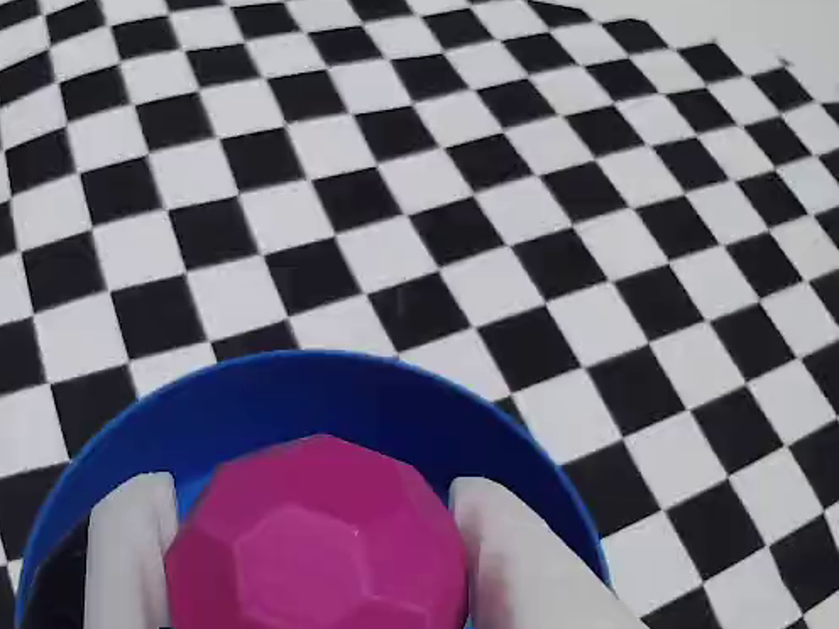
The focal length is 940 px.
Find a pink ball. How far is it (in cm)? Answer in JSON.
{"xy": [318, 558], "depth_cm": 9.8}
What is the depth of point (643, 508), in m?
0.196
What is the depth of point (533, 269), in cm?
23.1
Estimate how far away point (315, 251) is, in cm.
23.1
